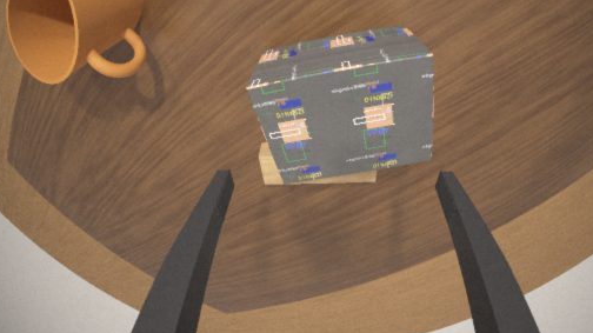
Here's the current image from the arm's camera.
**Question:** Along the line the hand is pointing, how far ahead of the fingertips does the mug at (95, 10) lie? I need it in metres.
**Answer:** around 0.052 metres

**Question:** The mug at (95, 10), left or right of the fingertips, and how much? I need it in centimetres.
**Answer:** 15.8 centimetres to the left

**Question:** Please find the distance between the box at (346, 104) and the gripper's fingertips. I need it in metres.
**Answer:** around 0.053 metres

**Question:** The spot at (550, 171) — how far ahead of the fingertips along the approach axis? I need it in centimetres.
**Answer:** around 12.7 centimetres

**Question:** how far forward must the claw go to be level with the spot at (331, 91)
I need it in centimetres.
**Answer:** around 5.1 centimetres

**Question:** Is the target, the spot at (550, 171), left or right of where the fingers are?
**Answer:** right

